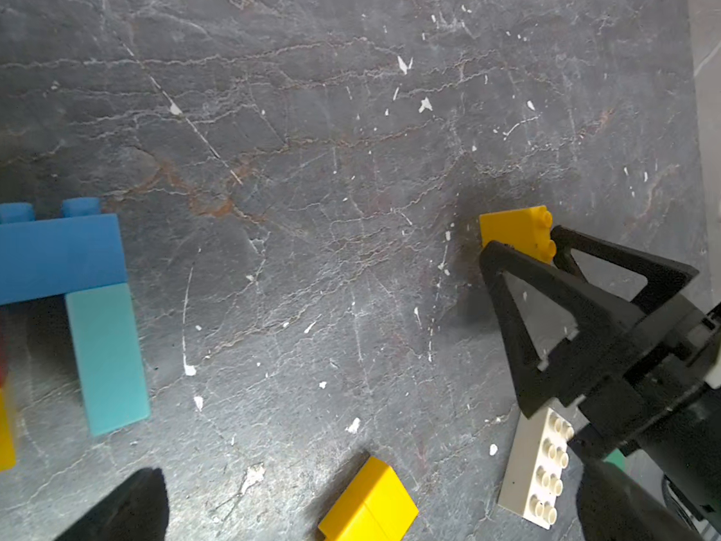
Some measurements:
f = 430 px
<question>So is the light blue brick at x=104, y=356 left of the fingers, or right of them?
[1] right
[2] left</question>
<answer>2</answer>
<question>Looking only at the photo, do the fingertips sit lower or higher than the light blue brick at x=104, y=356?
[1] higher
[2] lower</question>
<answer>2</answer>
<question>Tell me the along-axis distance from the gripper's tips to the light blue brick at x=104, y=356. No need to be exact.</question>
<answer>0.03 meters.</answer>
